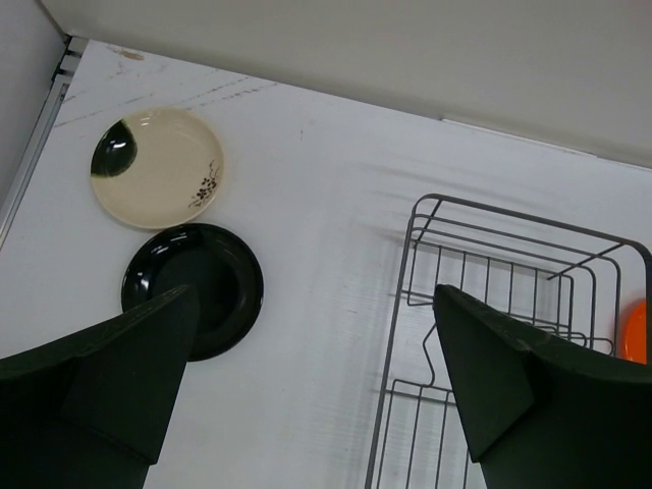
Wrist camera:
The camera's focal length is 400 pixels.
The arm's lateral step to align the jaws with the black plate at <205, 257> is 5.2 inches to the left.
